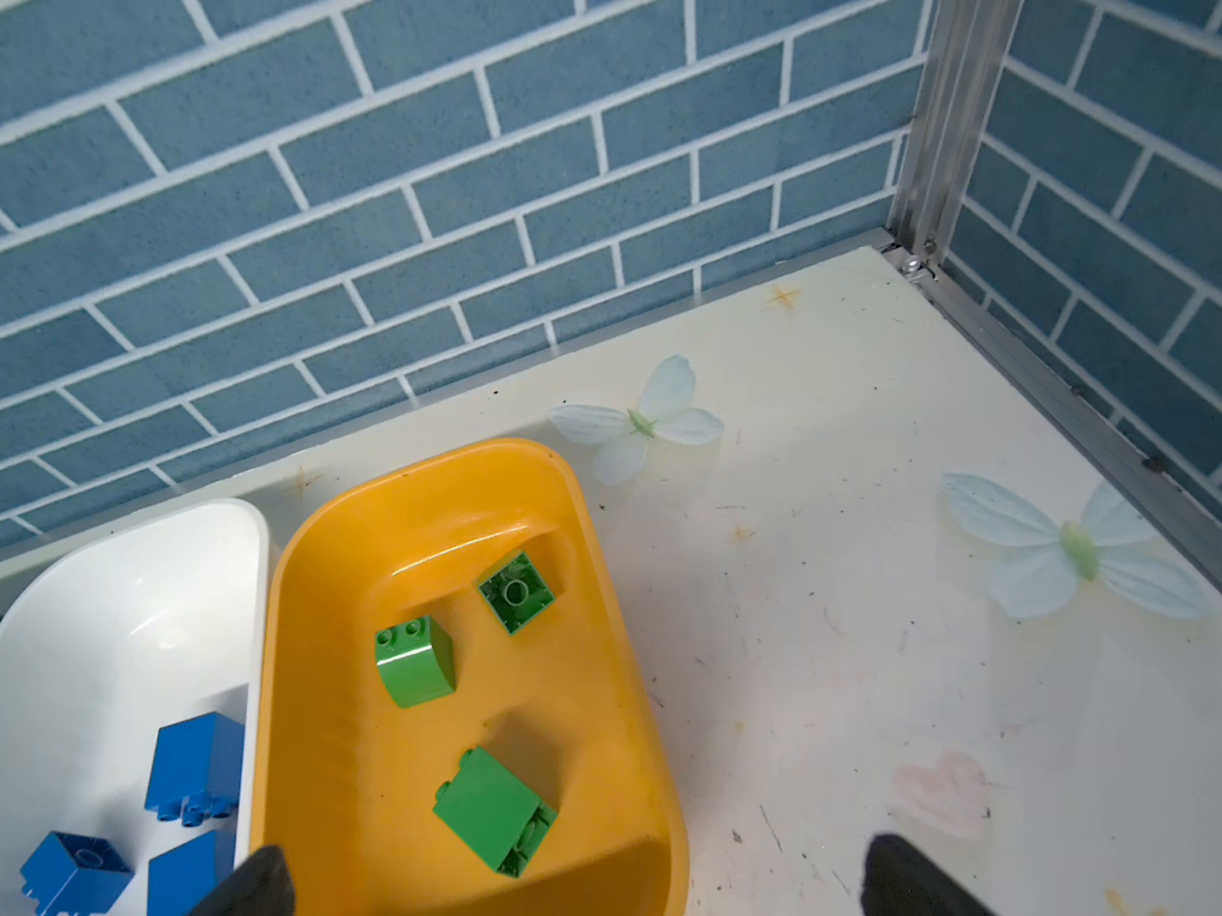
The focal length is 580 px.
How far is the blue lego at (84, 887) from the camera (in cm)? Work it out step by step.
True size ≈ 4.4 cm
Edge pixels: (36, 849), (110, 908)
Size in pixels = √((110 - 36)² + (908 - 849)²) = 95 px
Distance = focal length × true size / size in pixels = 580 × 4.4 / 95 = 26.9 cm
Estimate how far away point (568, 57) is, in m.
0.337
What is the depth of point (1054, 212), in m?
0.371
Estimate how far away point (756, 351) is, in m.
0.408
